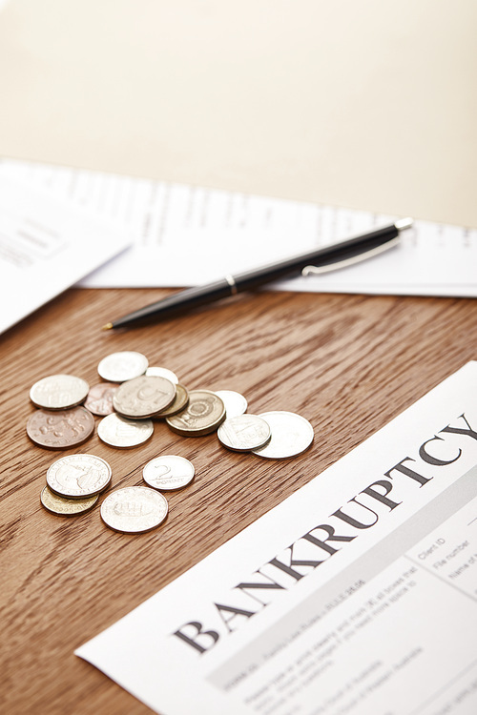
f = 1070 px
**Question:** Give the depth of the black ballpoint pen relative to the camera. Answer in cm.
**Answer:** 43.7

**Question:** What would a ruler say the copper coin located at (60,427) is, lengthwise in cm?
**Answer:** 2.3

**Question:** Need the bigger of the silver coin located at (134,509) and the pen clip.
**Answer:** pen clip

